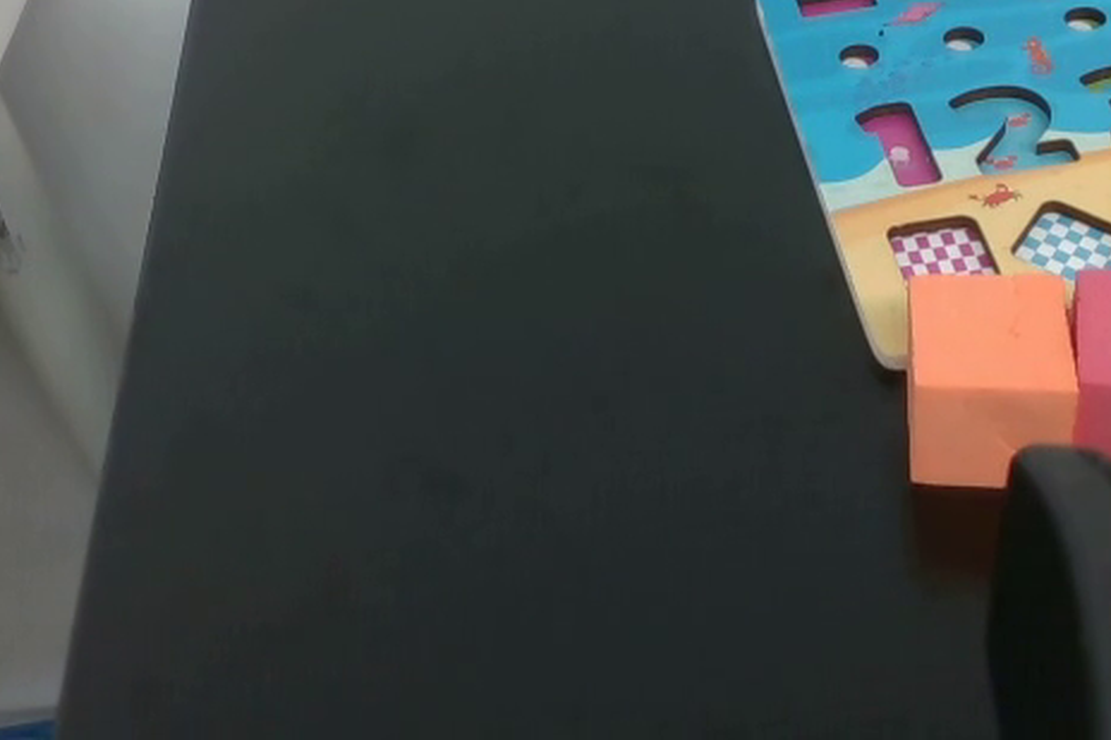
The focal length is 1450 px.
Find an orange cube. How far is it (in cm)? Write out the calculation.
Pixel: (992, 355)
Edges: (992, 276), (992, 487)
Size in pixels = 487 − 276 = 211 px
Actual size ≈ 4.7 cm
Depth = focal length × actual size / size in pixels = 1450 × 4.7 / 211 = 32.3 cm
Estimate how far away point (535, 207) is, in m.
0.423
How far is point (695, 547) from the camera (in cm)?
32.7
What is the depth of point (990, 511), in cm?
32.6
